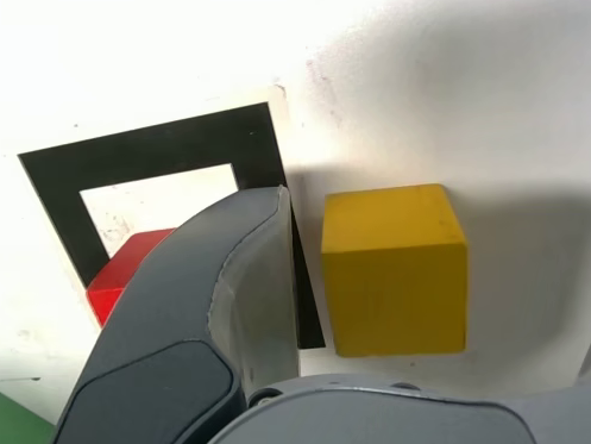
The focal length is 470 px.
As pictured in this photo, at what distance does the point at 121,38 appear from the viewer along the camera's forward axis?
149mm

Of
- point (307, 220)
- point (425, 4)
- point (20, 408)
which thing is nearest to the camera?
point (425, 4)

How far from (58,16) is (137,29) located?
0.03 metres

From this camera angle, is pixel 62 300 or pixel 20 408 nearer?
pixel 62 300

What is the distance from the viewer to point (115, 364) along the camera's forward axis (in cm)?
7.3

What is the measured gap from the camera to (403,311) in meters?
0.13

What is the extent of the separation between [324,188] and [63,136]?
0.10 metres

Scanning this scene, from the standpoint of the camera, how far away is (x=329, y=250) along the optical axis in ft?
0.42

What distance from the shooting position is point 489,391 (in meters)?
0.20

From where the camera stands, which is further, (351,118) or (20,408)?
(20,408)

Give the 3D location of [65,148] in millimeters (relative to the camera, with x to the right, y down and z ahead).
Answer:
(-84, -27, 168)

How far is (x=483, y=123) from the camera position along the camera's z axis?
15.0 cm

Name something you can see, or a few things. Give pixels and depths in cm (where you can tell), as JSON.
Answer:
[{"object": "yellow cube", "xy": [394, 268], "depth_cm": 12.6}, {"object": "red cube", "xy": [121, 273]}]

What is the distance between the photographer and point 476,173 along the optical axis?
15.8 cm

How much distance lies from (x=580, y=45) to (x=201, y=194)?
129mm

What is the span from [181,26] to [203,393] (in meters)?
0.12

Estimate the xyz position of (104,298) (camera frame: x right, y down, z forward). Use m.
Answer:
(-0.062, 0.025, 0.147)

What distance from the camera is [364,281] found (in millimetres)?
129
